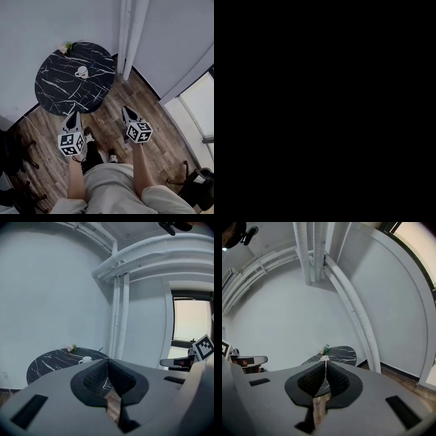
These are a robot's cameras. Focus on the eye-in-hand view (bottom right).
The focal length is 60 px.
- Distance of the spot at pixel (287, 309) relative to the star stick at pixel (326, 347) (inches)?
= 40.7
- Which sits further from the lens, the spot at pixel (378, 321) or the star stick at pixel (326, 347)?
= star stick at pixel (326, 347)
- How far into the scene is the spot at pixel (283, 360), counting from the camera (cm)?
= 96.1
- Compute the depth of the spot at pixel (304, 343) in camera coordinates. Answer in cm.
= 106.0
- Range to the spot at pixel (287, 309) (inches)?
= 41.4
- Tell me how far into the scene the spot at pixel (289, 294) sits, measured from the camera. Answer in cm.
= 107.7
